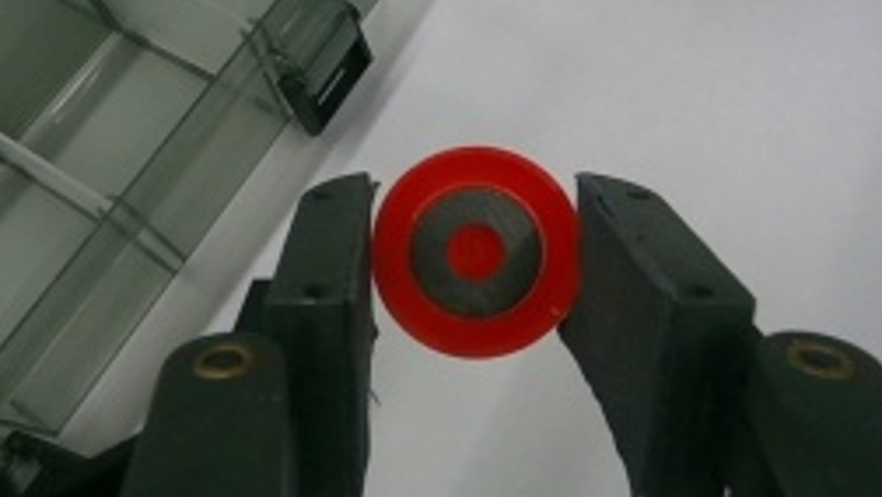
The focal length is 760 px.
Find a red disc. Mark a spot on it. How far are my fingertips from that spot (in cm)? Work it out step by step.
Where the fingertips would meet: at (477, 236), depth ≈ 11.4 cm
Red disc: at (460, 169), depth ≈ 8.7 cm
Ahead = object depth - fingertip depth = 8.7 - 11.4 = -2.7 cm
Right of the fingertips ≈ -0.4 cm
Down from the fingertips ≈ -0.9 cm
Total distance = sqrt(ahead^2 + right^2 + down^2) = sqrt((-2.7)^2 + (-0.4)^2 + (-0.9)^2) = 2.9 cm
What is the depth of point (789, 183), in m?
0.184
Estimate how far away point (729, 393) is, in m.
0.073
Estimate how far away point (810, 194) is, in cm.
18.2
